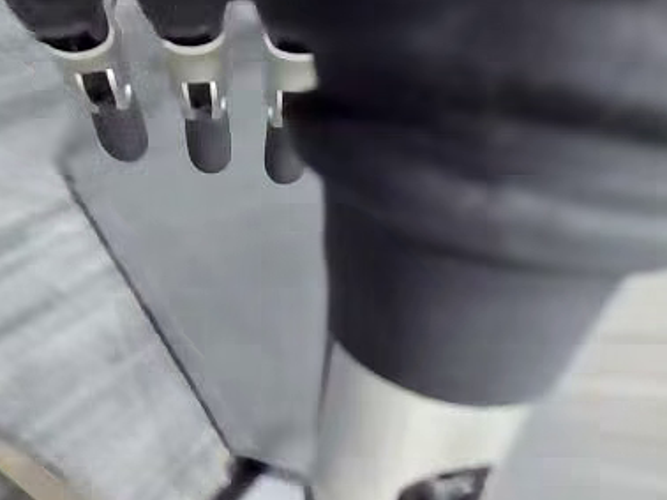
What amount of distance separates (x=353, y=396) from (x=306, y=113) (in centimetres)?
5.4

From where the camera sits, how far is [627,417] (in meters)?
0.348

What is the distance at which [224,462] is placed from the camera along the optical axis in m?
0.733

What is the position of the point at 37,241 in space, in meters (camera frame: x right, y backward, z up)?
(-0.350, -0.596, 0.011)

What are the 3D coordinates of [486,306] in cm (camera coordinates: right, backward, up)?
(1.8, -6.6, -0.7)

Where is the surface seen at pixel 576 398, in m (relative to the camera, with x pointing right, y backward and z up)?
(0.155, -0.362, -0.097)

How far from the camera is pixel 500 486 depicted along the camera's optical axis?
0.464 meters

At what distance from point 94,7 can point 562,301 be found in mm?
71

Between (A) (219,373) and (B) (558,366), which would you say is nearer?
(B) (558,366)

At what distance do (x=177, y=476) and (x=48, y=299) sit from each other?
0.942ft

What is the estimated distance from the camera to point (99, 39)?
91 millimetres

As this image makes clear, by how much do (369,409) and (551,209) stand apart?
2.16 inches

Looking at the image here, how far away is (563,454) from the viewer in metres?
0.398

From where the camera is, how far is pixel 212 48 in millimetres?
107

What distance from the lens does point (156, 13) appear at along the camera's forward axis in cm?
7.4

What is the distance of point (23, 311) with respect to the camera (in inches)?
22.58

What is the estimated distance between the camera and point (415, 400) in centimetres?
9.3

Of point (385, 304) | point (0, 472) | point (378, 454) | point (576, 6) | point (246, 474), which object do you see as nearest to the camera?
point (576, 6)

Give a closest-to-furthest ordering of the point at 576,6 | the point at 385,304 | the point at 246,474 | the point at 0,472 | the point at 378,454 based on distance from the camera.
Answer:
the point at 576,6 → the point at 385,304 → the point at 378,454 → the point at 0,472 → the point at 246,474

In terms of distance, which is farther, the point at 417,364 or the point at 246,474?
the point at 246,474

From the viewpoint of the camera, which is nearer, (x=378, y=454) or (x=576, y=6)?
(x=576, y=6)

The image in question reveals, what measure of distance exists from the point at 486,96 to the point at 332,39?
0.054 ft

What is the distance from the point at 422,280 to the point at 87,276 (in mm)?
648
